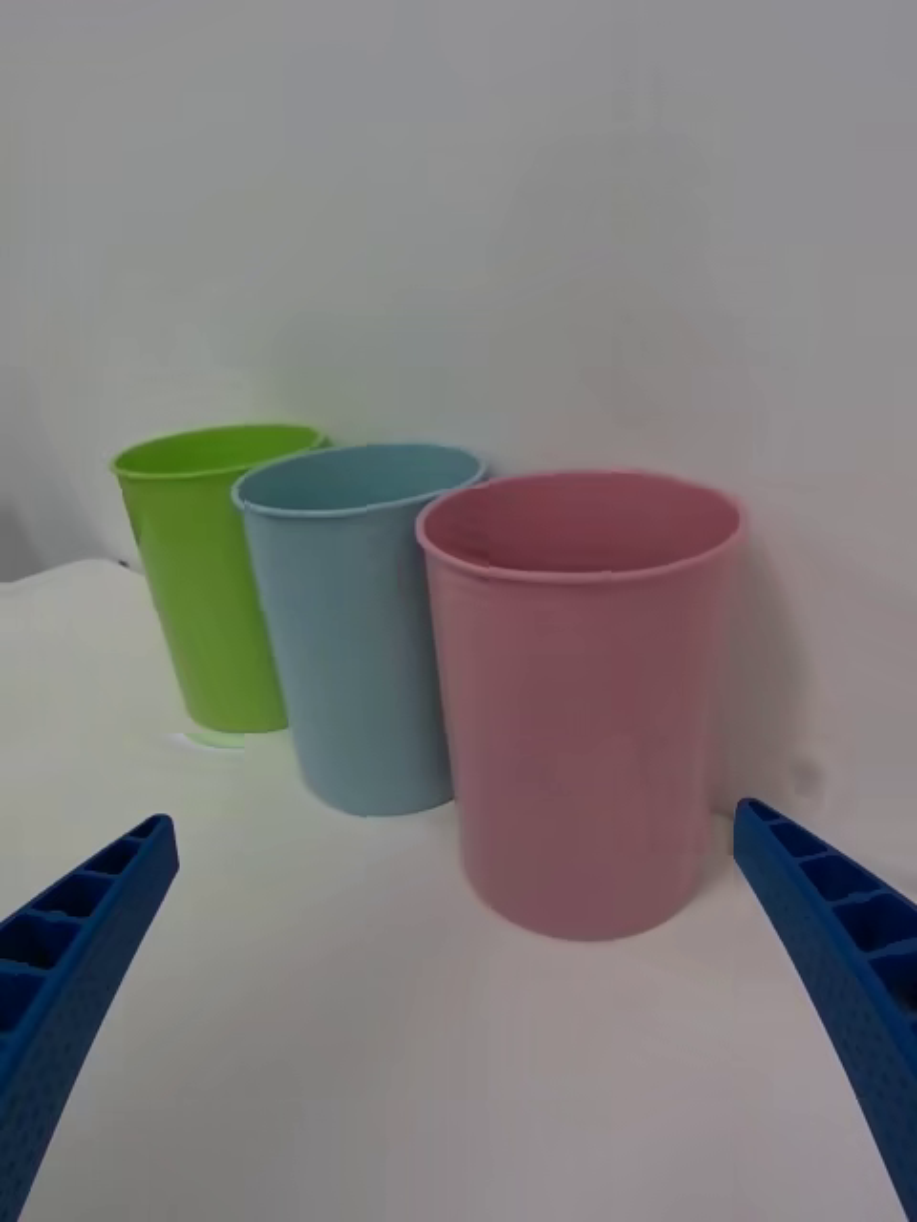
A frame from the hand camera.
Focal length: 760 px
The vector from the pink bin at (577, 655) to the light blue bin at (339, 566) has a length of 162 millimetres.
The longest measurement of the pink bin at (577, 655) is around 264 millimetres.
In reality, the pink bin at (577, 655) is 132 millimetres wide.
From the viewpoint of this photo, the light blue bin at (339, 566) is 428 millimetres away.
